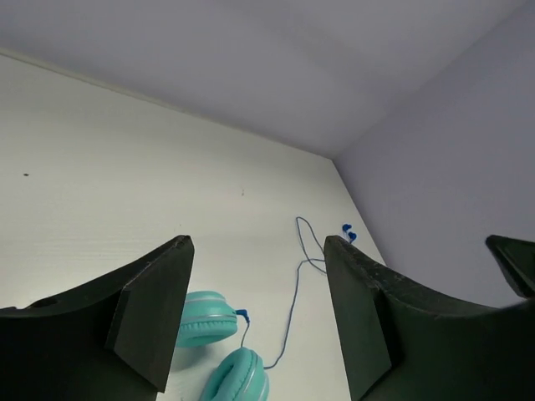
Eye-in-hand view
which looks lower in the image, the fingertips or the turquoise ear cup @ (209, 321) The turquoise ear cup @ (209, 321)
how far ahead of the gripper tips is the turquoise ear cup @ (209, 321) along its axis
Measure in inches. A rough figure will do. Around 2 inches
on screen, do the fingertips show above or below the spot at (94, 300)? Above
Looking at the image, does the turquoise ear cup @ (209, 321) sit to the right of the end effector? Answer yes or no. No
